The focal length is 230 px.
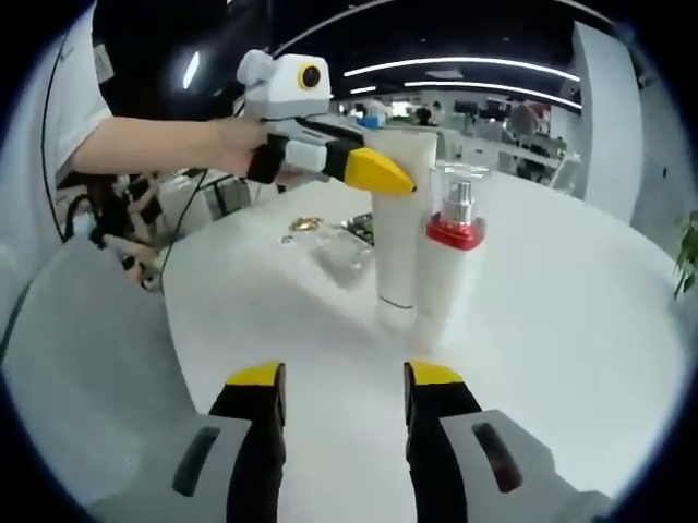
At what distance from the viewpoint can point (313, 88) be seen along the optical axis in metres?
0.170

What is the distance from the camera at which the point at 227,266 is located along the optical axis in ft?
1.254

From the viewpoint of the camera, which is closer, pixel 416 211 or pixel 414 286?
pixel 416 211

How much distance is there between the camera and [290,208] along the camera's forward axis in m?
0.587

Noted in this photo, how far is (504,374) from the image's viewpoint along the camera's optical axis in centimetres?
16.4

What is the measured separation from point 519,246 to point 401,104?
5.192 m

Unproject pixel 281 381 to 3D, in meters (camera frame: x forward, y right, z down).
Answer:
(0.092, -0.028, 0.054)

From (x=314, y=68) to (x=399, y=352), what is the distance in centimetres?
28.3

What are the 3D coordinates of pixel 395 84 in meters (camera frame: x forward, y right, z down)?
(3.884, 1.107, -3.932)

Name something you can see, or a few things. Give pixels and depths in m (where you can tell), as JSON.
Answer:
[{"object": "white table", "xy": [567, 327]}, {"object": "white pump bottle", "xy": [450, 267], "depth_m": 0.145}, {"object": "tall white tube", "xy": [395, 218], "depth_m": 0.176}]

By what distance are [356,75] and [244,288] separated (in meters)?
5.586

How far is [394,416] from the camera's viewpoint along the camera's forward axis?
0.513 feet

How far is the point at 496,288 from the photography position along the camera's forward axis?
261 mm

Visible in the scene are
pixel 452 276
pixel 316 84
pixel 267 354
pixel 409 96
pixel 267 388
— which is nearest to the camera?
pixel 267 388

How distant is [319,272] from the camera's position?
1.097ft

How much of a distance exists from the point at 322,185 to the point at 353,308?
569mm

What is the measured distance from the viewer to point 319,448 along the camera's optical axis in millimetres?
139

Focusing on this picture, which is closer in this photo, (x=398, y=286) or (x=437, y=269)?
(x=437, y=269)
